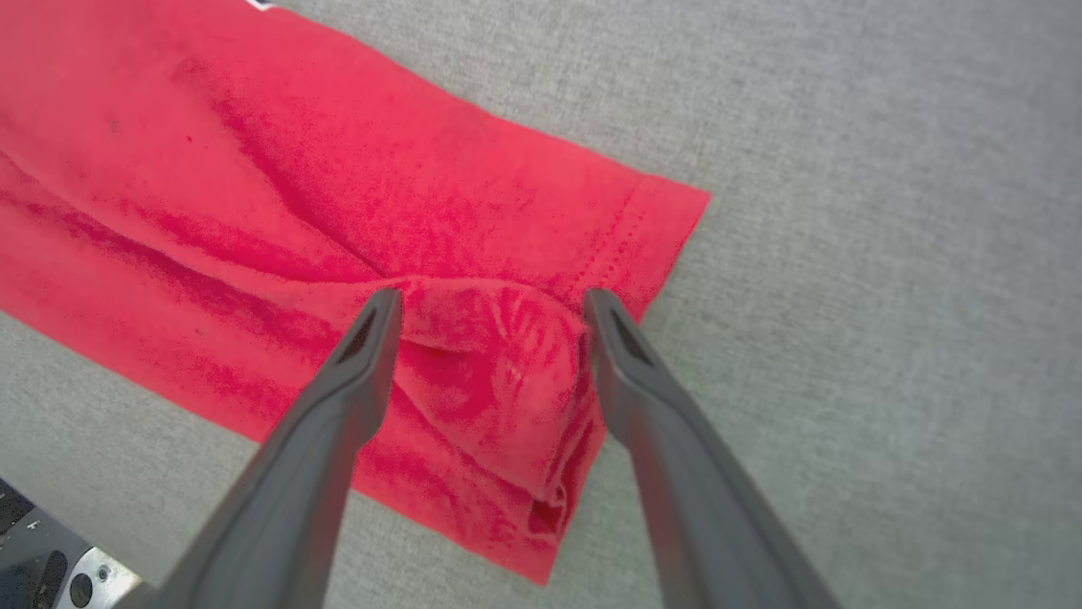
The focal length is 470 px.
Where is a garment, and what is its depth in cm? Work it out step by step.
Position in the image: (172, 168)
Endpoints: (154, 390), (316, 24)
Apparent size = √((316 - 154)² + (390 - 24)²) = 400 px
Actual size ≈ 13.6 cm
Depth = focal length · actual size / apparent size = 470 · 13.6 / 400 = 16.0 cm
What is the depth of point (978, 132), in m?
0.128
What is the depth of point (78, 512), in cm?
16.8
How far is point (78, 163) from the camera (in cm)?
15.7
